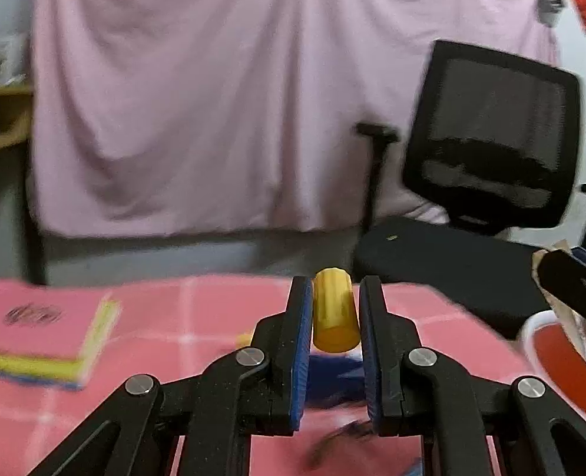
The picture puts the surface at (276, 160) at a depth of 101.2cm.
The surface at (297, 354) lies at roughly 8.5cm from the camera.
Looking through the camera, the surface at (576, 396) is about 40.7cm away.
